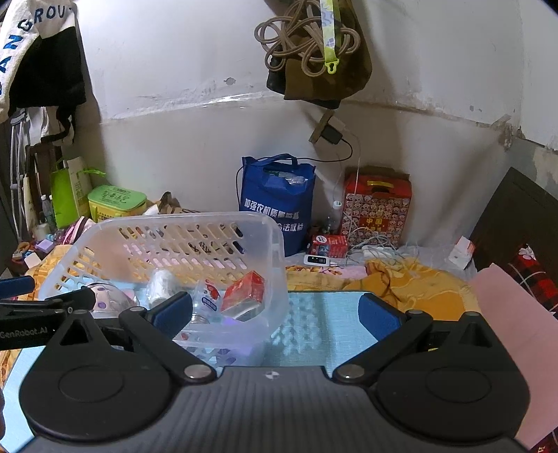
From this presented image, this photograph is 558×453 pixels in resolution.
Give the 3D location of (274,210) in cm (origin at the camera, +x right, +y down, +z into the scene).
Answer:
(-1.6, -5.1, 85.6)

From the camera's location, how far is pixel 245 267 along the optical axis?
36.5 cm

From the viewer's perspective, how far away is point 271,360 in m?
0.287

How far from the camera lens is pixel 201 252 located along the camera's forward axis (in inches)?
14.00

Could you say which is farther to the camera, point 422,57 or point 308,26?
point 422,57

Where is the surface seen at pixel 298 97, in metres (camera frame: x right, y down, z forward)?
(0.051, -0.340, 0.630)

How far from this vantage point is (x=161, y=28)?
2.246 feet

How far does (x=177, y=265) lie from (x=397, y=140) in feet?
2.725

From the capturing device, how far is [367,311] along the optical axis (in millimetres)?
116

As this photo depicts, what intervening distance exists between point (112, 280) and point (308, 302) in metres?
0.308

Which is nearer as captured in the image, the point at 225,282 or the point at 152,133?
the point at 225,282

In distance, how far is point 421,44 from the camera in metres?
0.639

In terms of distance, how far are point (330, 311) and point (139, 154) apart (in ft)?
3.223

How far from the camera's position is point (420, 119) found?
0.781 meters

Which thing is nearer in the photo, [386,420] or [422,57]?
[386,420]

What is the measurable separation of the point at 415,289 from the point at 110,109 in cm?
130.7

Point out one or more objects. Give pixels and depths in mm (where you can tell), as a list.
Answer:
- pink cloth [517,314]
- light blue mat [314,321]: 338 mm
- red patterned box [376,209]: 929 mm
- blue bag [276,206]: 848 mm
- basket [195,223]: 339 mm

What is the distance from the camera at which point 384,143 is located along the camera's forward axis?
0.850 m
